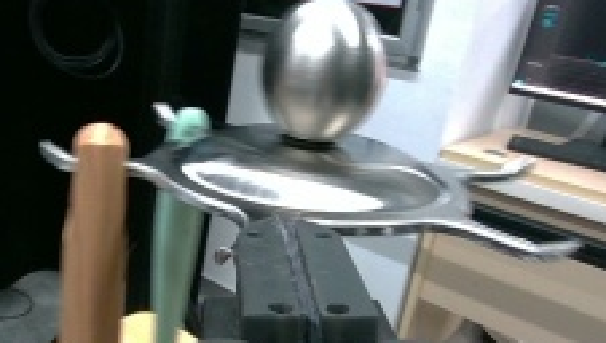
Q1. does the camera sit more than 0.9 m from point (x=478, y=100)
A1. Yes.

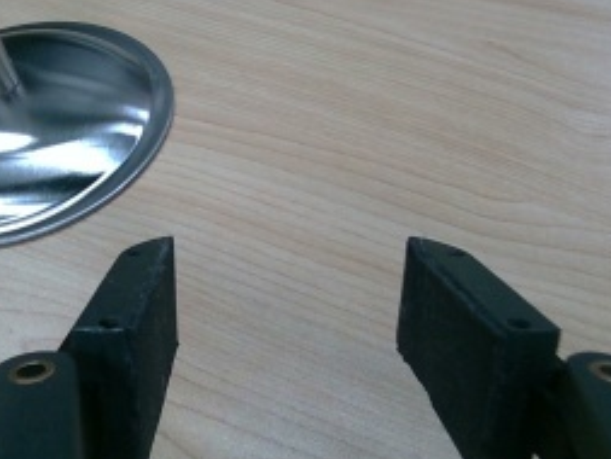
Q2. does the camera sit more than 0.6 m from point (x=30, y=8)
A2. No.

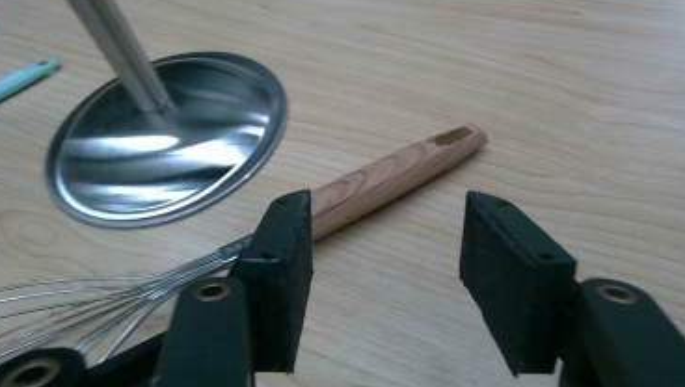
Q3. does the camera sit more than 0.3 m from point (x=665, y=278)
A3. No.

